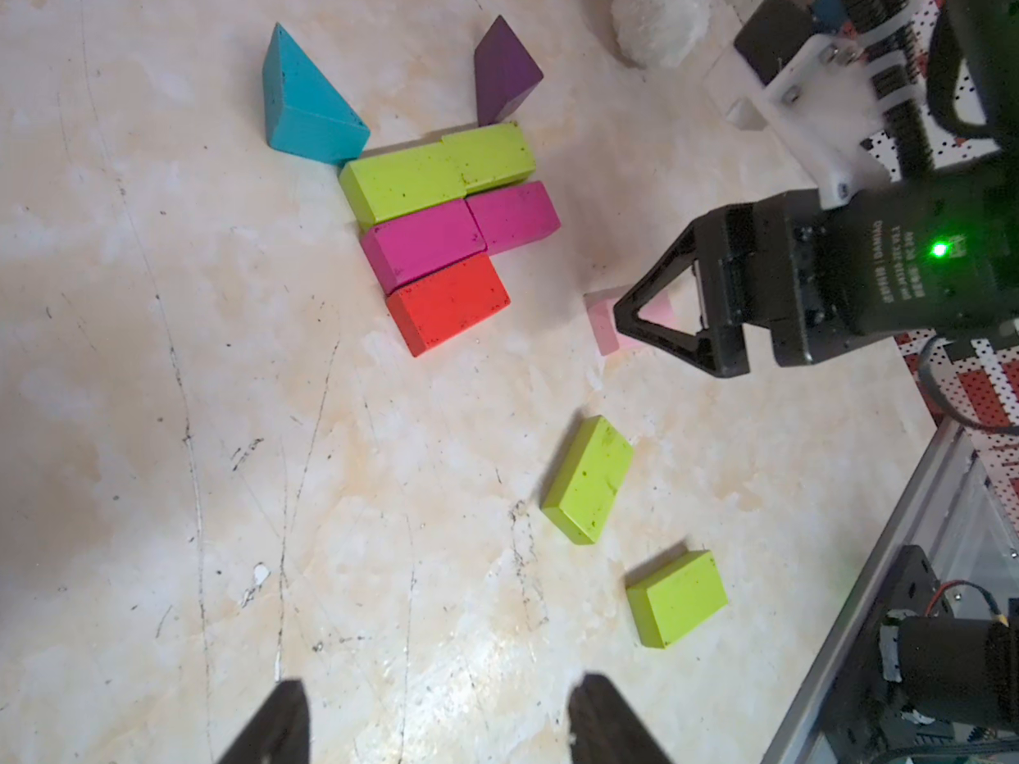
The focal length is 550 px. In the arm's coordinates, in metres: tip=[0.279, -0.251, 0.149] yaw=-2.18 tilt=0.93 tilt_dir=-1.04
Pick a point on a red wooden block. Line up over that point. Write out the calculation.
Red wooden block: pixel (456, 296)
Going straight down, the gripper lands at: (266, 655)
Error right in the picture ~ 0.072 m
Error up in the picture ~ 0.150 m
Picture right, in the arm's axes = (cos(yaw), sin(yaw)) = (cos(-2.18), sin(-2.18)) = (-0.572, -0.820)
Picture up, in the arm's axes = (-sin(yaw), cos(yaw)) = (0.820, -0.572)
Move = error right * picture right + error up * picture up = 0.072 * (-0.572, -0.820) + 0.150 * (0.820, -0.572) = (0.082, -0.145) m
New position = tip + move = (0.279, -0.251) + (0.082, -0.145) = (0.361, -0.396) m
Length of the move = sqrt(0.082**2 + (-0.145)**2) = 0.167 m
Lined up already (within 0.02 m)? 0.167 >= 0.02, so no
